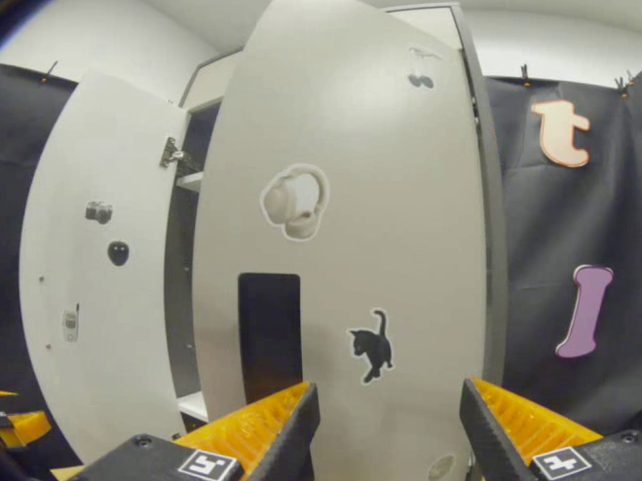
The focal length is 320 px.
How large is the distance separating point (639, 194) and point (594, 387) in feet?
2.391

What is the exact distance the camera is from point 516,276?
0.733 m

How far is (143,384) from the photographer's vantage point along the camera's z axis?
0.407 metres

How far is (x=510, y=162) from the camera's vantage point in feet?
2.521

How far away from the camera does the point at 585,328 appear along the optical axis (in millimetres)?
626

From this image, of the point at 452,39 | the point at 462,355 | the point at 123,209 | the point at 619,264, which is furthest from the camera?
the point at 619,264

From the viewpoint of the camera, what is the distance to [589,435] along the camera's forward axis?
5.6 cm

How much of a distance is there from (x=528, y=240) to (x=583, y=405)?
663 millimetres

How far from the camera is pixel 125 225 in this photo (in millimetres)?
420

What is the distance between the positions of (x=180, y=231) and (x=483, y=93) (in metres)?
0.530

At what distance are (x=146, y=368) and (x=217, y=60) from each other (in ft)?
2.176

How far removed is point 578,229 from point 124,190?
1.074m

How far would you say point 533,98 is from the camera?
2.558 feet

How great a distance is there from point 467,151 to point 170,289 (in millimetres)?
509

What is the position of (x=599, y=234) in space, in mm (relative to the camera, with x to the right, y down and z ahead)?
(795, -40, 632)

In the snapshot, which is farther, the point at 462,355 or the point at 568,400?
the point at 568,400

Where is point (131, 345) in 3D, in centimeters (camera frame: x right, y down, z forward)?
(-31.5, 17.6, 40.6)

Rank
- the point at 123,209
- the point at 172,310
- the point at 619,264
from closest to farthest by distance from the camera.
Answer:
the point at 123,209 → the point at 172,310 → the point at 619,264

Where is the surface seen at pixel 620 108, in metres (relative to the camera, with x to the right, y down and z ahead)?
(1.007, -0.584, 0.615)

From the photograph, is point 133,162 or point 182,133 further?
point 182,133

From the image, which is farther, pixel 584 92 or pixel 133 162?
pixel 584 92

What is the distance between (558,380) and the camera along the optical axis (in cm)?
64.2

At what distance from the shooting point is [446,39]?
32.7 cm
